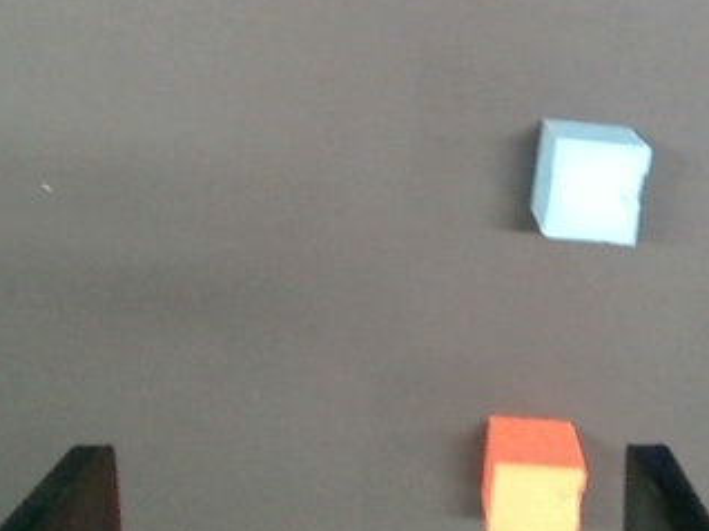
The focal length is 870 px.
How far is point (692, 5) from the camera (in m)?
0.556
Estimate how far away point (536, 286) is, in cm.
60.1
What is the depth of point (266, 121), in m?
0.578
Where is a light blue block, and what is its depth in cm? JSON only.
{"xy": [591, 168], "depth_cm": 51.6}
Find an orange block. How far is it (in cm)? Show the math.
Pixel: (536, 474)
Edge pixels: (485, 480), (585, 488)
Span in pixels = √((585 − 485)² + (488 − 480)²) = 100 px
True span ≈ 6.6 cm
Depth = focal length × true span / span in pixels = 870 × 6.6 / 100 = 57.4 cm
